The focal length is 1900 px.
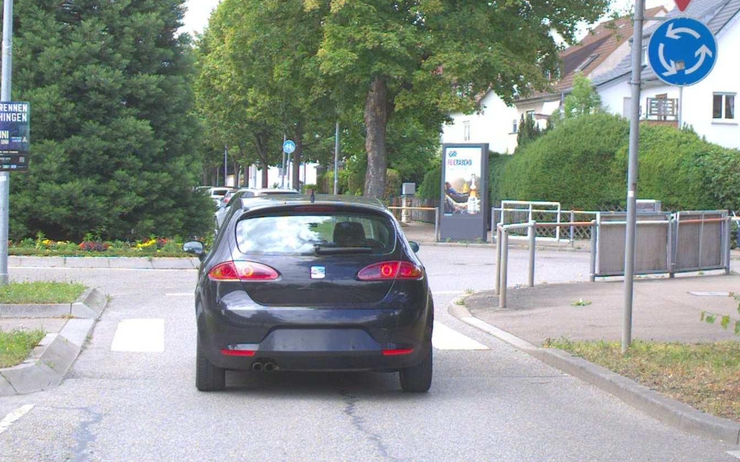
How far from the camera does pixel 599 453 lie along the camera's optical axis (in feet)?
35.6

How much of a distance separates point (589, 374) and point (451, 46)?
4288cm

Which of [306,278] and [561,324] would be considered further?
[561,324]

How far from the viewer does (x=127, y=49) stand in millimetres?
36653

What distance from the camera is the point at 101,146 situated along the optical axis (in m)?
36.3

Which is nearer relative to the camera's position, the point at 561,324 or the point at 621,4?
the point at 561,324

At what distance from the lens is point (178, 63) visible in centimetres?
3818

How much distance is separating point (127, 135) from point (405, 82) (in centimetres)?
3138

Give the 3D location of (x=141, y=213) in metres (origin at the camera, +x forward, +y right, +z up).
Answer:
(37.54, -4.52, 0.35)

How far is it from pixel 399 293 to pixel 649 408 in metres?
1.85

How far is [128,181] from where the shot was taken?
36305 mm

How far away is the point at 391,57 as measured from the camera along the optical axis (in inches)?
2248

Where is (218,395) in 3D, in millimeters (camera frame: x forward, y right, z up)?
(13177, -1052, -1131)

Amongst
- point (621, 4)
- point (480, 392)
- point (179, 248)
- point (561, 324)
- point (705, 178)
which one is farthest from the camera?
point (621, 4)

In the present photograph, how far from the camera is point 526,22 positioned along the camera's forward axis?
6135 cm

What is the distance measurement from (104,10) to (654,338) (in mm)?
21265

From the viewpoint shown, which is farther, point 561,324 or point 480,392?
point 561,324

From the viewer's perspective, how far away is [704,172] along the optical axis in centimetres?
4887

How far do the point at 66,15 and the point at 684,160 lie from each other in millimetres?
18871

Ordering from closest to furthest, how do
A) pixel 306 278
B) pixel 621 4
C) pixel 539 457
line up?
pixel 539 457 → pixel 306 278 → pixel 621 4

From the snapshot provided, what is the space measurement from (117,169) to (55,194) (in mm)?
1493

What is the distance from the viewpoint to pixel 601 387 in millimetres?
14365

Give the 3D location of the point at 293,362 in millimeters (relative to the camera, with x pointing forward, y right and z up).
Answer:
(12874, -516, -886)
